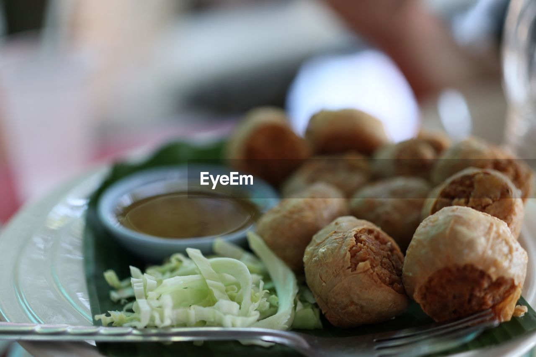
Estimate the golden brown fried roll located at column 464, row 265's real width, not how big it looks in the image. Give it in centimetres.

approximately 3.7 centimetres

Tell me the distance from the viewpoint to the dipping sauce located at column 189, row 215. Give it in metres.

approximately 0.358 metres

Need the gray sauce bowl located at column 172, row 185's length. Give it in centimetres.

approximately 8.2 centimetres

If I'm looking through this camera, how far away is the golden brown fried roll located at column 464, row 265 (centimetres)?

approximately 25.0 centimetres

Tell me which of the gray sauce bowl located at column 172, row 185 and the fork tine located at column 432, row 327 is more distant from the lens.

the gray sauce bowl

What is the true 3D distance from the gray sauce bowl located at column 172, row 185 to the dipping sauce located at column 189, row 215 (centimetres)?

approximately 3.4 centimetres

